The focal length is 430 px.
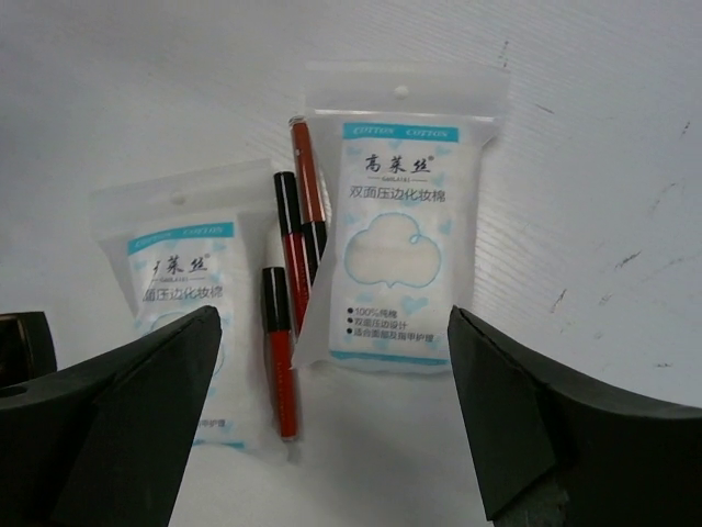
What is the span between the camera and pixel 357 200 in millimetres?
219

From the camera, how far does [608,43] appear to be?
0.245 metres

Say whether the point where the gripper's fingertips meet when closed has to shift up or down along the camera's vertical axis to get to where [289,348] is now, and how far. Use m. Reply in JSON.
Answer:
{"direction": "down", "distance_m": 0.030}

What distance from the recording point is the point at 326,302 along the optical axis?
23.1 centimetres

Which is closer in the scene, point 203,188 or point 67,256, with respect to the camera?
point 203,188

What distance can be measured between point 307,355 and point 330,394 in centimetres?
2.8

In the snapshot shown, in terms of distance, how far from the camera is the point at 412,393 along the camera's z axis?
0.251 metres

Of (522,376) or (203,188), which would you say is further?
(203,188)

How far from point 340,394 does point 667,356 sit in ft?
0.600

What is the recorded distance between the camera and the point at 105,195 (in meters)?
0.274

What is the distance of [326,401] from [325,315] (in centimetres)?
5.5

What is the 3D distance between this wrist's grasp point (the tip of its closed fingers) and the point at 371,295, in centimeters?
6.9

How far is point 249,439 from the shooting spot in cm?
23.6

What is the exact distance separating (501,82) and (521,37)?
30 mm

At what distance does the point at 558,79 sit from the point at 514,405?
0.742 feet

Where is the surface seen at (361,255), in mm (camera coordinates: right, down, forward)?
(5, -7, 217)

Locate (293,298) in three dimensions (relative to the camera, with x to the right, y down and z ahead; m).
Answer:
(-0.035, 0.017, 0.259)

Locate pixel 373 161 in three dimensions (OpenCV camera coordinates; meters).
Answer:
(0.011, -0.056, 0.222)

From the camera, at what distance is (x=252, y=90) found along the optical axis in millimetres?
277

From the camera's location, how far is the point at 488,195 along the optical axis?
251 mm

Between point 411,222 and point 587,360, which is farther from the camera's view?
point 587,360

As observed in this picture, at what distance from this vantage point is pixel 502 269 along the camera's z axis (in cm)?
24.7

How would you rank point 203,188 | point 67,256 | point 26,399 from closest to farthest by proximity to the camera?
point 26,399
point 203,188
point 67,256

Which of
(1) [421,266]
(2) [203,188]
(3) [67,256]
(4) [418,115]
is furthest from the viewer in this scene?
(3) [67,256]

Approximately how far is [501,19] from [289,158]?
15.3 cm

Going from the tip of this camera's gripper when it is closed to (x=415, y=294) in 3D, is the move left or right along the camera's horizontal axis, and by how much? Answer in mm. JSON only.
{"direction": "right", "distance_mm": 38}

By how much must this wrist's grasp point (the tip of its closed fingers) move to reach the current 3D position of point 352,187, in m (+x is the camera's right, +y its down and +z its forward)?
(0.007, -0.059, 0.071)
